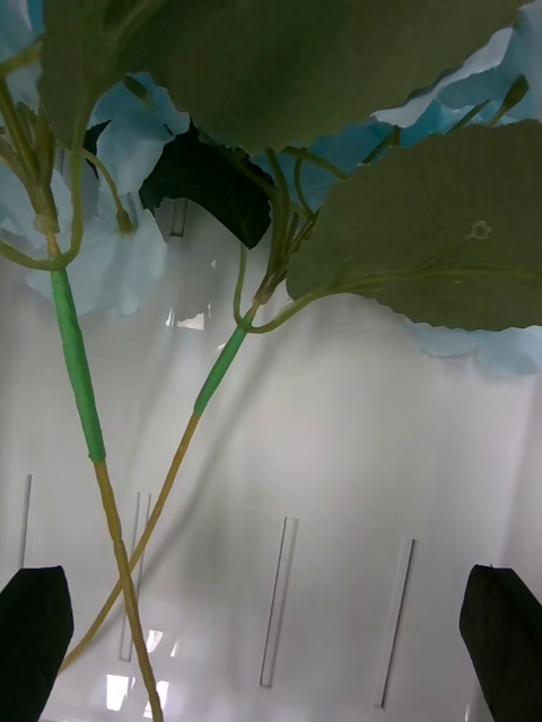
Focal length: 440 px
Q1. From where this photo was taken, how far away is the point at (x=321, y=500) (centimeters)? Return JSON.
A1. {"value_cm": 17.6}

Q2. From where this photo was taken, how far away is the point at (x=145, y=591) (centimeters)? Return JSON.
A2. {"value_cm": 18.3}

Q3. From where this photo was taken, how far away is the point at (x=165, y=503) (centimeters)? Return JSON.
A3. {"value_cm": 18.0}

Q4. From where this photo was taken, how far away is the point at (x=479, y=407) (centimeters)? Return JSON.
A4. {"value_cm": 17.0}

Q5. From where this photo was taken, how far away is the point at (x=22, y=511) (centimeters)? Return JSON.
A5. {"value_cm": 18.6}

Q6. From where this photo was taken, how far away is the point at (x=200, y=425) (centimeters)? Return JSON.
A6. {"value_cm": 17.8}

